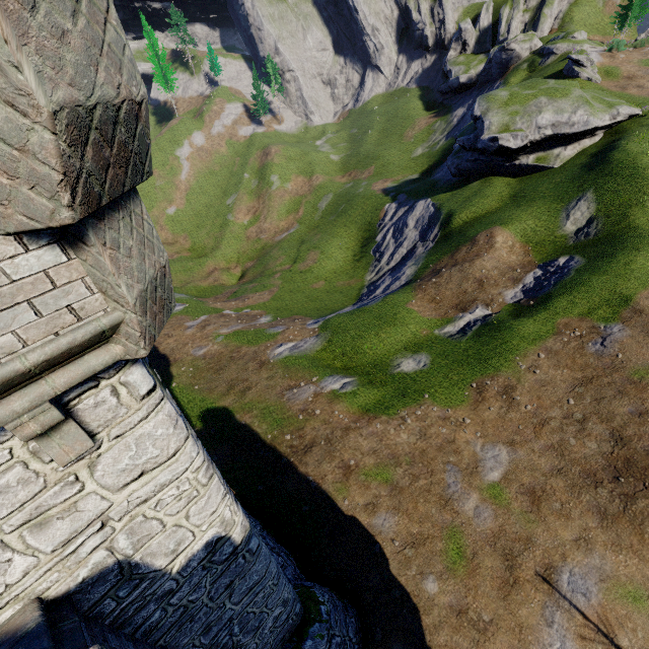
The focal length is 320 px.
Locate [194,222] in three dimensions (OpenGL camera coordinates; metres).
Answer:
(-24.38, 19.07, -60.72)

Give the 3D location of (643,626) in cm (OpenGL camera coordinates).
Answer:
(1080, -1022, -1099)

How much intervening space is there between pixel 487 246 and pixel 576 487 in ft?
65.3

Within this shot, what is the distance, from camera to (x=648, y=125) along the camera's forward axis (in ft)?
90.0

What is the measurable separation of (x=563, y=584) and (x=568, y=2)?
74.1 m

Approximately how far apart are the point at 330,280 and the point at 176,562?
38318 millimetres

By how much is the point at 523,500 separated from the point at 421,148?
5595 cm

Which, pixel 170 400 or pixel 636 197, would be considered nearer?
pixel 170 400

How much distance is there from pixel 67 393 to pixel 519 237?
32059 mm

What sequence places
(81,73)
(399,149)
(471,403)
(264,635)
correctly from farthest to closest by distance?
(399,149) → (471,403) → (264,635) → (81,73)

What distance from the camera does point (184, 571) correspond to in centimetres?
528

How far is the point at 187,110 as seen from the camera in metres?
73.3

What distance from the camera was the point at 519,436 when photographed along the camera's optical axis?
642 inches

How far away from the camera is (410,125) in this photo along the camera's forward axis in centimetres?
5966

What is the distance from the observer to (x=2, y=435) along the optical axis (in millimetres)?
2896

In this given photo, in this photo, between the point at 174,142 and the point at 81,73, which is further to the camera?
the point at 174,142

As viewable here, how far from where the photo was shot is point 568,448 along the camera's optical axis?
15.2 meters

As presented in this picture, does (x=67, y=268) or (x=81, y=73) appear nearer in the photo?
(x=81, y=73)

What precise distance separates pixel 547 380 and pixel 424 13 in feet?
253

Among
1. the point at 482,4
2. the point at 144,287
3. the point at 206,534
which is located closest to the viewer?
the point at 144,287

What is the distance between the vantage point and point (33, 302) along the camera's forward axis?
7.77 feet

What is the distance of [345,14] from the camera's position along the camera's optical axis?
68.6 meters

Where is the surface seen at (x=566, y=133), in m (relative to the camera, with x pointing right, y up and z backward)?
(22.00, 17.39, -29.52)
